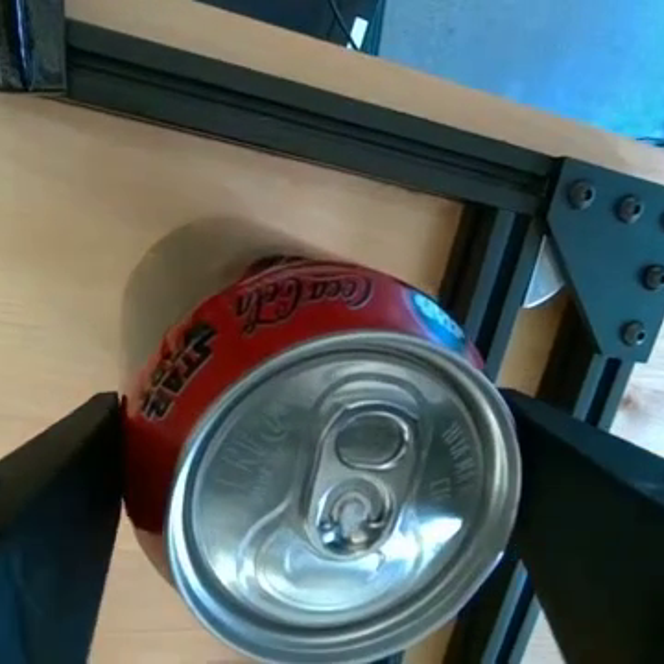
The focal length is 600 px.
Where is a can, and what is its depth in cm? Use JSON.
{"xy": [321, 467], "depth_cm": 8.7}
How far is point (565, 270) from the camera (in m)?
0.199
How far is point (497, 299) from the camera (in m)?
0.204
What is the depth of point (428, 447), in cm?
8.9
